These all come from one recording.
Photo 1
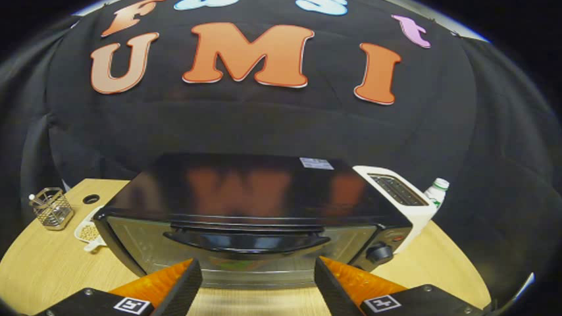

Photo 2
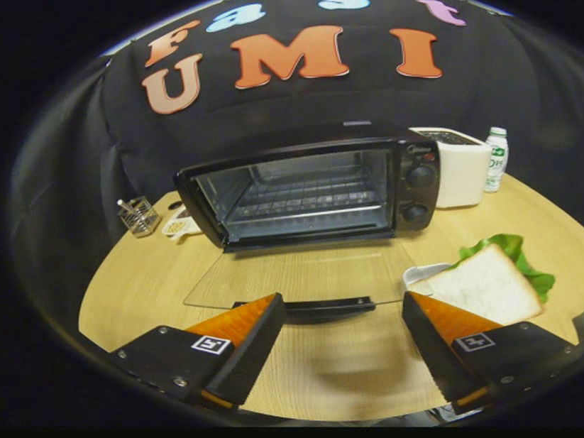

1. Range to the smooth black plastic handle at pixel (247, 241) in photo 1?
Roughly 16.8 cm from the viewpoint.
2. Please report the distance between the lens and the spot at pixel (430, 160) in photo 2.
Looks like 25.8 cm.
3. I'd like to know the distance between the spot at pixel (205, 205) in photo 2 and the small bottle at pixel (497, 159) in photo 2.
About 61.8 cm.
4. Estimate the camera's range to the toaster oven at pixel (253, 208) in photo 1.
Its depth is about 20.4 cm.
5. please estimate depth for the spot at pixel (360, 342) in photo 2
It's 24.1 cm away.
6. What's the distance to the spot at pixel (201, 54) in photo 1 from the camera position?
It's 51.8 cm away.
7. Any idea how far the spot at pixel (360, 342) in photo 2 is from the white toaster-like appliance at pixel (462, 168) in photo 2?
approx 38.1 cm
